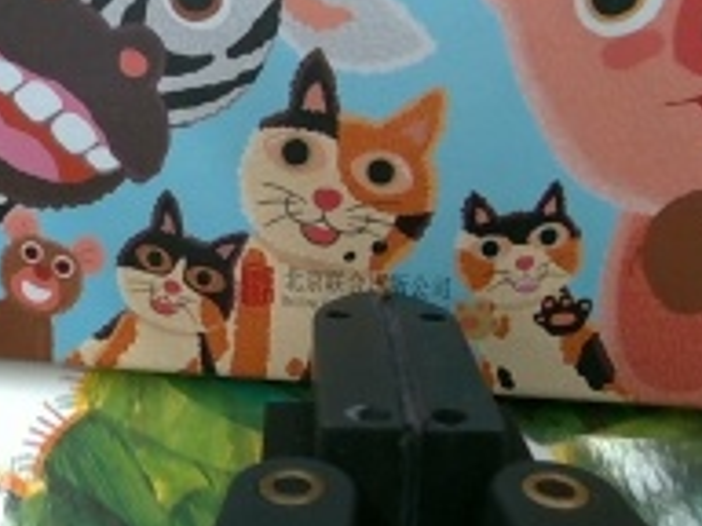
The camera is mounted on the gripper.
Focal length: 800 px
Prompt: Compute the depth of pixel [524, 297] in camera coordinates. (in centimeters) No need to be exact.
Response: Around 12 centimeters

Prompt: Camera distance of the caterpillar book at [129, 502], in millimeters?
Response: Around 124 millimeters

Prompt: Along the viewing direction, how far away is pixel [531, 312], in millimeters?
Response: Around 122 millimeters

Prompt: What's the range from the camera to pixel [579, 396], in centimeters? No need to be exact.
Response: Around 11 centimeters

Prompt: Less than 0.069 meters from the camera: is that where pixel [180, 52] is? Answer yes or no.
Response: No

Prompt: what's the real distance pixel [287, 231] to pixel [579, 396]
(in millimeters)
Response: Around 48 millimeters

